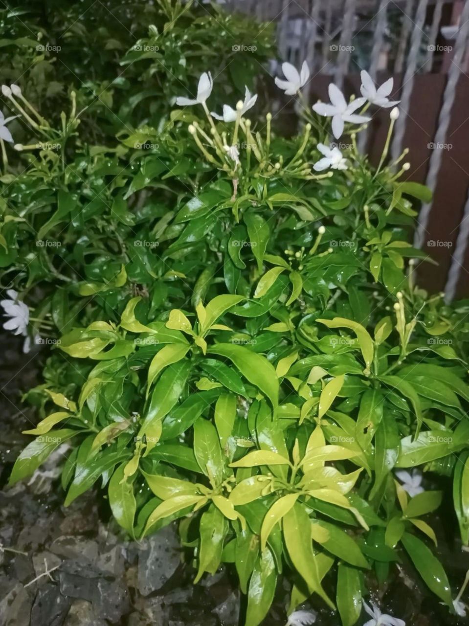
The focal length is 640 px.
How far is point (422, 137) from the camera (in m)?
0.68
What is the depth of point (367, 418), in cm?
45.0
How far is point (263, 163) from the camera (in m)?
0.49
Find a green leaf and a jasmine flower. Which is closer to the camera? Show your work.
Green leaf: at (303, 548), depth ~ 39.6 cm
Jasmine flower: at (341, 110), depth ~ 51.0 cm
Compare the depths: 39.6 < 51.0
Closer: green leaf
